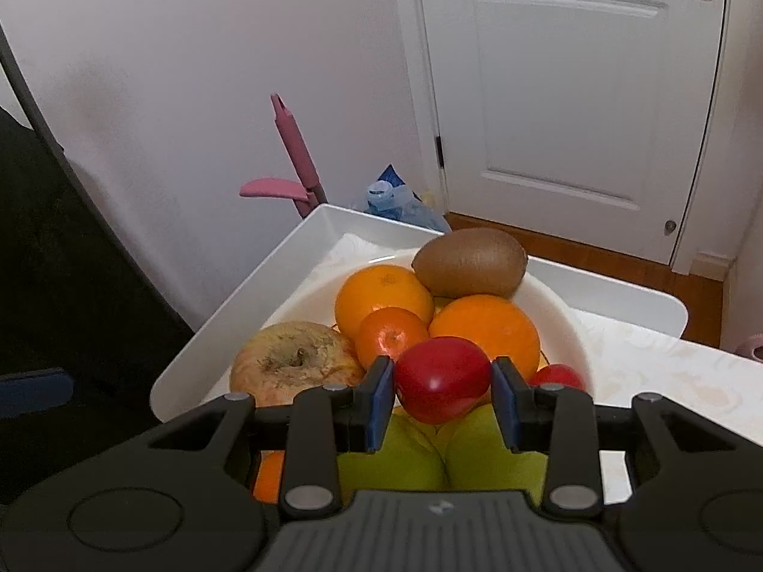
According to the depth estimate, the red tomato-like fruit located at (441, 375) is 13.1 centimeters from the camera.
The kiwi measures 3.7 centimeters across.
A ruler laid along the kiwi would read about 6.4 centimeters.
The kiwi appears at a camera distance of 23.7 centimeters.
